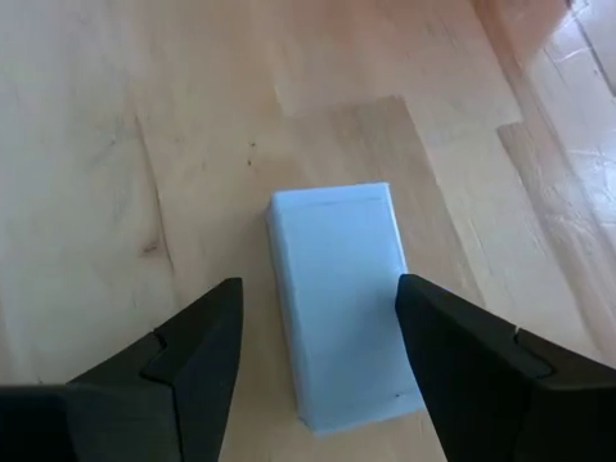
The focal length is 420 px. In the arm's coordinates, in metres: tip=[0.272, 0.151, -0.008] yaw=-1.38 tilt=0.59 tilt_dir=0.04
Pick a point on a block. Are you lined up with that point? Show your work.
Block: pixel (342, 303)
Where the gripper would land: (331, 303)
Gap right in the picture ≈ 0.003 m
Gap up in the picture ≈ -0.001 m
Picture right, in the arm's axes = (cos(yaw), sin(yaw)) = (cos(-1.38), sin(-1.38)) = (0.190, -0.982)
Picture up, in the arm's axes = (-sin(yaw), cos(yaw)) = (0.982, 0.190)
Move = gap right · picture right + gap up · picture up = 0.003 · (0.190, -0.982) + (-0.001) · (0.982, 0.190) = (0.000, -0.003) m
Goal = tip + move = (0.272, 0.151) + (0.000, -0.003) = (0.272, 0.148) m
Length of the move = √(0.000² + (-0.003)²) = 0.003 m
Lined up (within 0.02 m)? 0.003 < 0.02, so yes
